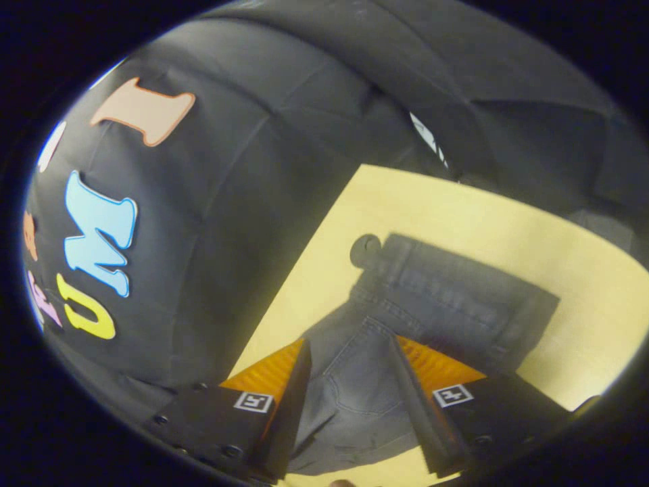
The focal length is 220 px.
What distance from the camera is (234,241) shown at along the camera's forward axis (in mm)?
460

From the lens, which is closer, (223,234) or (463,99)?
(463,99)

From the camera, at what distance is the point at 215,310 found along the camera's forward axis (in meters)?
0.516

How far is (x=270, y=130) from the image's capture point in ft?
1.209

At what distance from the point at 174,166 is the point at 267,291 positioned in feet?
1.333

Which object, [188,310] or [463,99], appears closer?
[463,99]

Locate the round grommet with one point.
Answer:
[364,249]

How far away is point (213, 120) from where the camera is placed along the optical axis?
313mm

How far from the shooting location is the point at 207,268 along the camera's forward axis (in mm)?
464

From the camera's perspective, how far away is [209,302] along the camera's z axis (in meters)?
0.500

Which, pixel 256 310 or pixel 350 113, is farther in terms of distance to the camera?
pixel 256 310

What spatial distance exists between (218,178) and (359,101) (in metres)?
0.356

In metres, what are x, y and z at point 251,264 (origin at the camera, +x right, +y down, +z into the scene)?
(-0.177, 0.057, 0.498)

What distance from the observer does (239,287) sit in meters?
0.512

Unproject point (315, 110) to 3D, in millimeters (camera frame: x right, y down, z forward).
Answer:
(-27, -312, 371)

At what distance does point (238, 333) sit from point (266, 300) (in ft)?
0.550

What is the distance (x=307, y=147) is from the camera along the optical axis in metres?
0.414

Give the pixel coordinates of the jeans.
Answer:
[447,297]

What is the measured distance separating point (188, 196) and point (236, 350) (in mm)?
541
